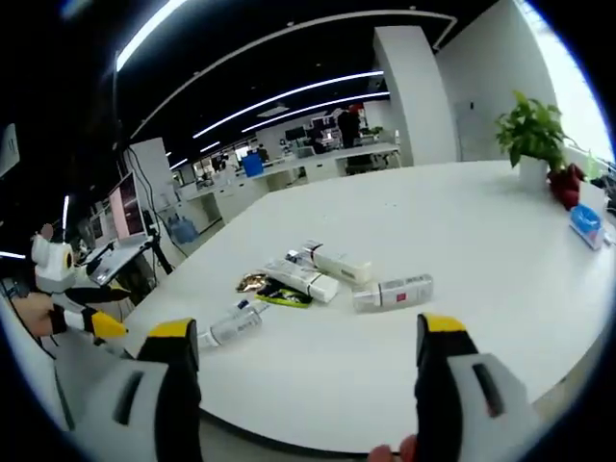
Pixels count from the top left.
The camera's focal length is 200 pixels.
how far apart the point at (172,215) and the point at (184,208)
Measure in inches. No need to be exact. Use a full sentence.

Measured in 3D, the distance from the point at (172,215) to the point at (184,208) is 19 in.

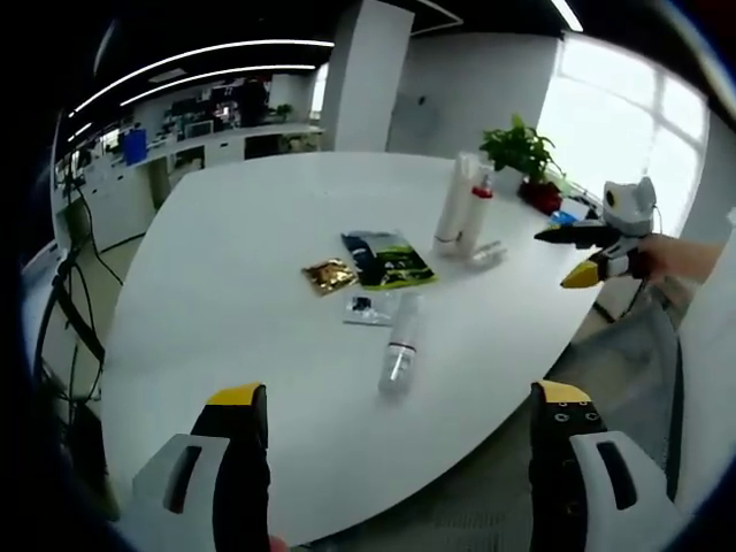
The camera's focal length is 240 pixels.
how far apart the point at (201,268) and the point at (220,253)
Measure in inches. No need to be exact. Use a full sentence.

Measured in 3D, the distance from the point at (201,268) to the point at (220,253) is 2 in.

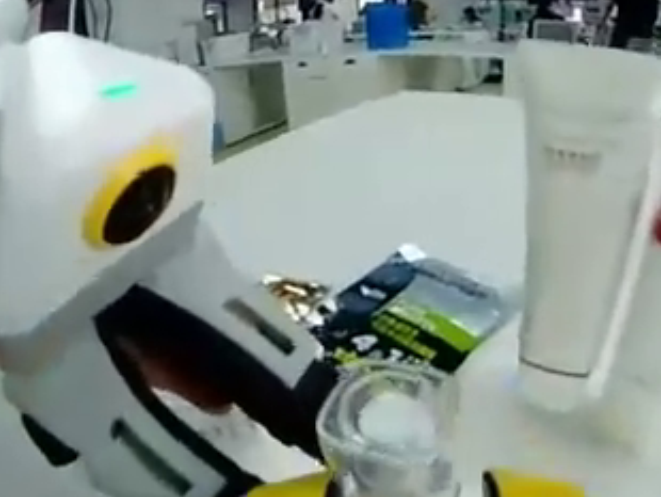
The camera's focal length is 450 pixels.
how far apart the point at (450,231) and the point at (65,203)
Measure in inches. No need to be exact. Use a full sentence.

Measured in 3D, the distance from the point at (450,231) to the point at (65,203) is 14 in.

